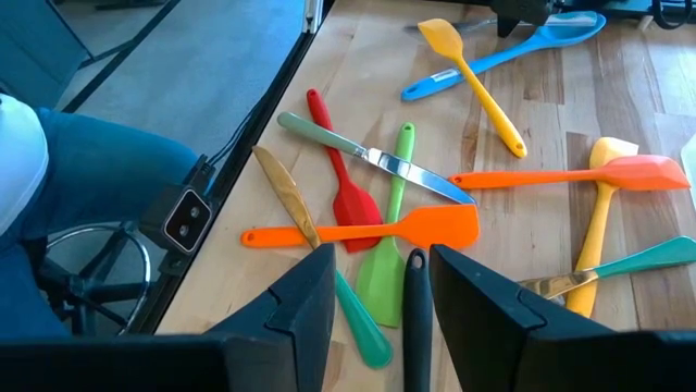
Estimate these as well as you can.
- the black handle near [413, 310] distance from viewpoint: 10.8 in
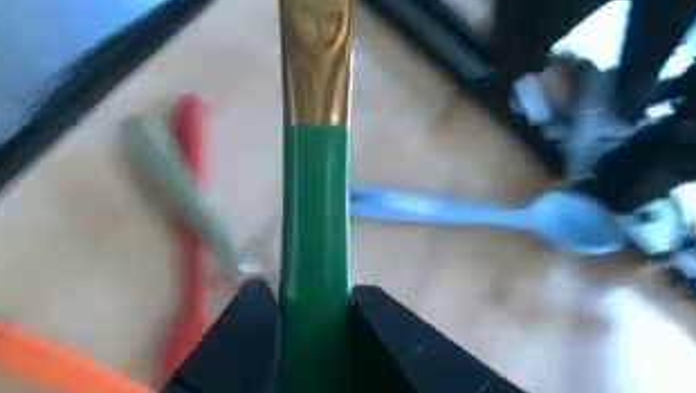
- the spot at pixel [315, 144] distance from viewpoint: 4.2 in
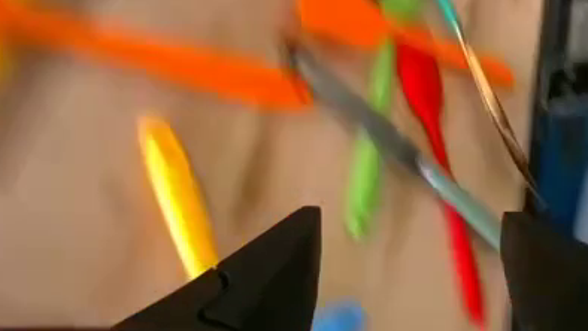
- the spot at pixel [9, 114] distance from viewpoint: 7.9 in
